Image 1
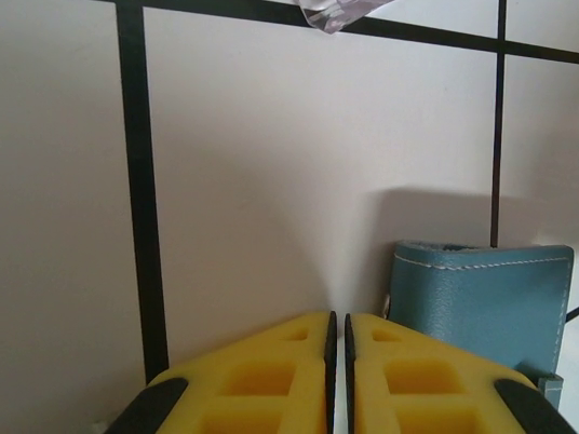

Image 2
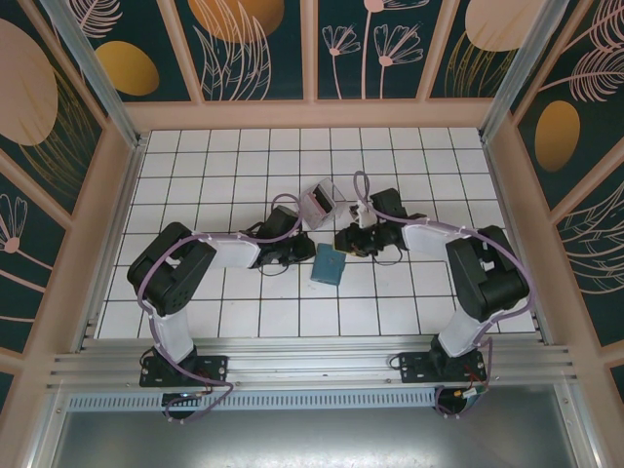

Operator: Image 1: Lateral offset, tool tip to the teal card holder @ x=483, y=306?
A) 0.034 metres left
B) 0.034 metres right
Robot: B)
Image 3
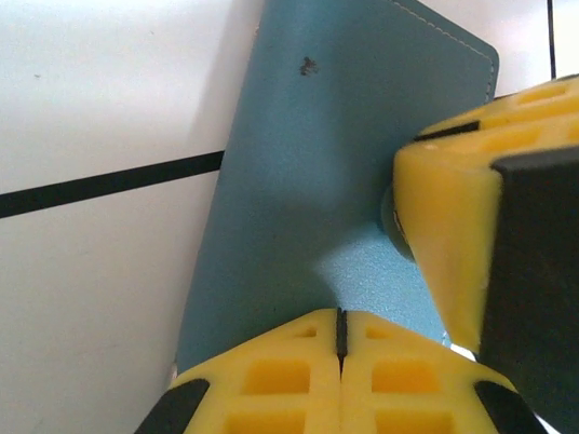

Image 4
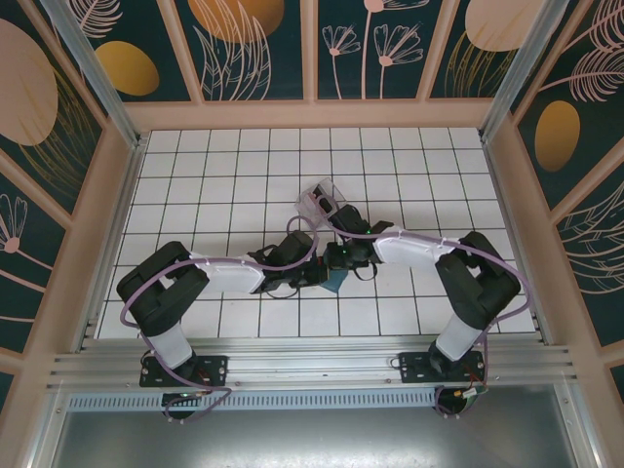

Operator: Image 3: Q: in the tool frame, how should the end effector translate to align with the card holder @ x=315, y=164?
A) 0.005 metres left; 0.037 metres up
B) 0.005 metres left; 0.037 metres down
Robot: A)
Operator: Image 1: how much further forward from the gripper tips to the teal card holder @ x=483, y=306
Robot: 0.009 metres.
